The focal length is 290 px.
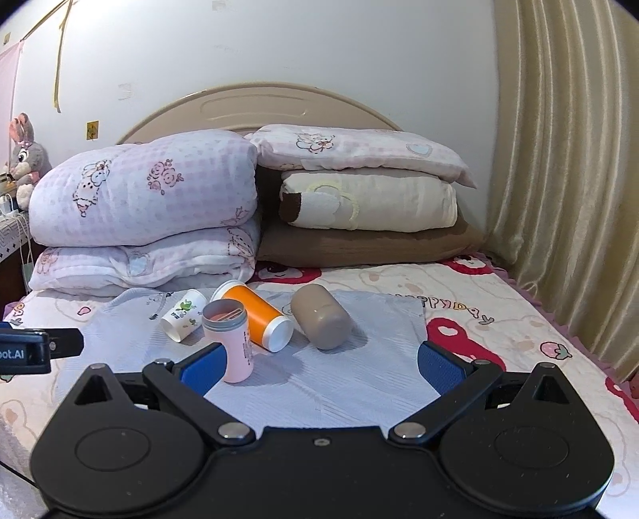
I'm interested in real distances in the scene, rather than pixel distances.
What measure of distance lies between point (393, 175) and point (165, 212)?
566 millimetres

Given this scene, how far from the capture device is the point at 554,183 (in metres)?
0.816

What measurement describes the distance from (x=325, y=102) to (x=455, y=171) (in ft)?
1.864

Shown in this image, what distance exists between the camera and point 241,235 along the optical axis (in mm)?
684

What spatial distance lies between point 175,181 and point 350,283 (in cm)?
46.9

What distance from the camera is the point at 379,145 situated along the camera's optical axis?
719mm

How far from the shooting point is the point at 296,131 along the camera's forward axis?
75.6cm

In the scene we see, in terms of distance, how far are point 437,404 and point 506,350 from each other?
21.95 inches

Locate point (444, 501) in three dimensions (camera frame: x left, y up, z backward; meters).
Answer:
(-0.021, -0.038, -0.036)

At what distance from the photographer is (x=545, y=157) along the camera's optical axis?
824mm

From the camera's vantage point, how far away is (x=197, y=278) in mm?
631

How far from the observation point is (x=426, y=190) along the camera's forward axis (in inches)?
29.09

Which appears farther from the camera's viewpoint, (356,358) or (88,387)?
(356,358)

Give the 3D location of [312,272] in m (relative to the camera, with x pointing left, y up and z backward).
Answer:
(0.021, 0.014, -0.785)

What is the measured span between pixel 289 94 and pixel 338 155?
49.5 centimetres

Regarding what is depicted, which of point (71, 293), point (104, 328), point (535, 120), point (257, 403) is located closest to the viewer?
point (257, 403)

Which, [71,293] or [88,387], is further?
[71,293]

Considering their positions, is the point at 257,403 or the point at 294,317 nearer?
the point at 257,403

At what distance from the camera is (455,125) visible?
112.3cm

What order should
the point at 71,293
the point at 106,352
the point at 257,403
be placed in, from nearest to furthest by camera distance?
1. the point at 257,403
2. the point at 106,352
3. the point at 71,293

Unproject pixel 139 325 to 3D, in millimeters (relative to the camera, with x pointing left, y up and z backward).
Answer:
(354, -95, -497)

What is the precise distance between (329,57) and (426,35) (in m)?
0.469

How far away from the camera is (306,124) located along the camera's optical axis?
3.315ft
